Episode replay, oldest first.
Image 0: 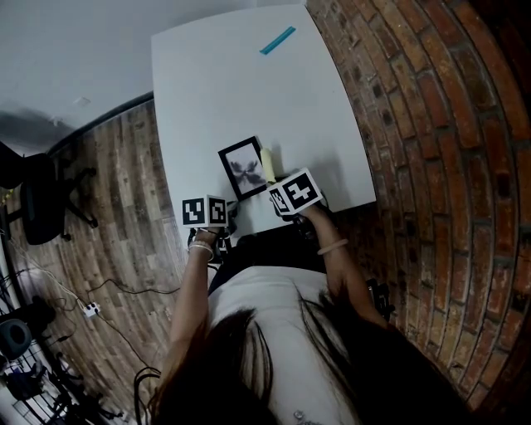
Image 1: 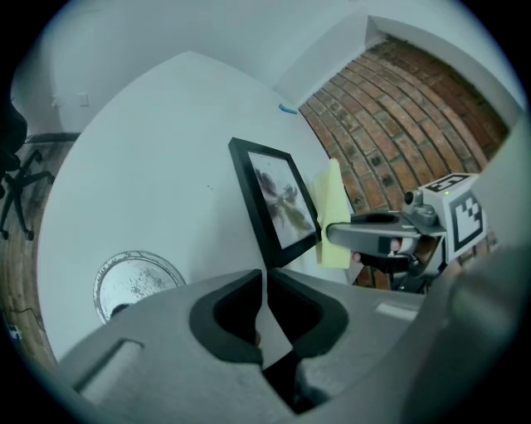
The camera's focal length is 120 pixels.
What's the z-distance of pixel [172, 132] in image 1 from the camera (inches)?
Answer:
approx. 4 in
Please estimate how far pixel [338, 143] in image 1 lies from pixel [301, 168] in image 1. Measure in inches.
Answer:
approx. 14 in
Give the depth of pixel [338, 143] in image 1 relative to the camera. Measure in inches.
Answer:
approx. 17 in
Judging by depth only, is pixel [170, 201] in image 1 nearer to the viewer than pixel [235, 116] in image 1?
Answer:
yes
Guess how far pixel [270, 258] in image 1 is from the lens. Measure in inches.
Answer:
approx. 4 in
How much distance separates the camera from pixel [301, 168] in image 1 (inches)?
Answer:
approx. 10 in
